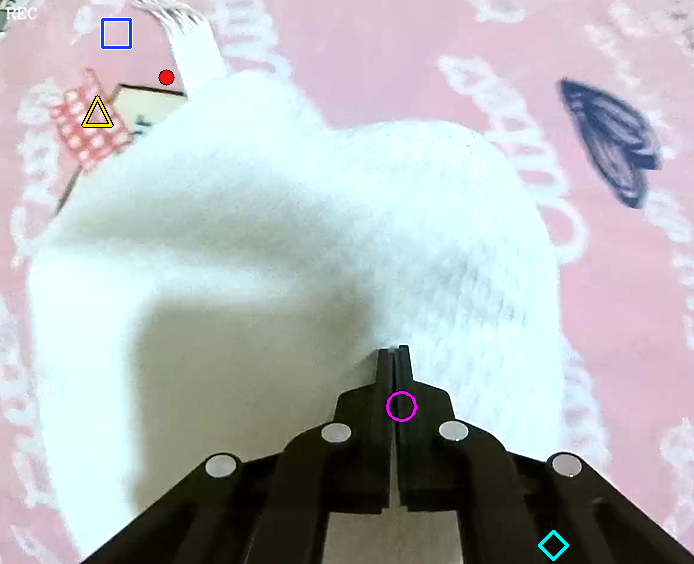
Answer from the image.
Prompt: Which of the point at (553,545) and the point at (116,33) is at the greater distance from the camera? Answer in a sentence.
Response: I think the point at (116,33).

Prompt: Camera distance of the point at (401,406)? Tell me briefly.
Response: 9.0 cm or so.

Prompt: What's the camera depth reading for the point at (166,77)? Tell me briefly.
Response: Depth: 21.8 cm.

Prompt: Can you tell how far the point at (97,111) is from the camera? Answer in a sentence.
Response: It's about 21.0 cm away.

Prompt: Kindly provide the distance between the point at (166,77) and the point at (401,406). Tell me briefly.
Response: Just about 26.9 cm.

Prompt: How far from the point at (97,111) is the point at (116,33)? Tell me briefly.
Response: approx 8.9 cm

